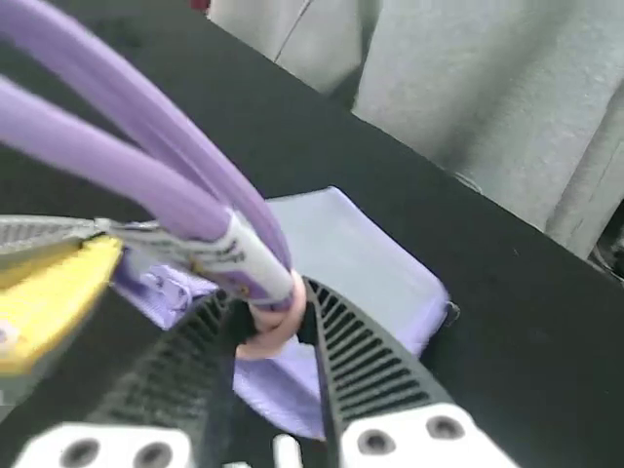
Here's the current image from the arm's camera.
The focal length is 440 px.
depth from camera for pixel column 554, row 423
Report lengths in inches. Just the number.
11.3
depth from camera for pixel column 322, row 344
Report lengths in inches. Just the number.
4.0
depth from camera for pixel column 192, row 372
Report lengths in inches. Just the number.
3.6
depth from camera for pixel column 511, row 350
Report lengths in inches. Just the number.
12.5
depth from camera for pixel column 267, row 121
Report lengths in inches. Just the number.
16.3
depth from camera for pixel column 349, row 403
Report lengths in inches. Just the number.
3.4
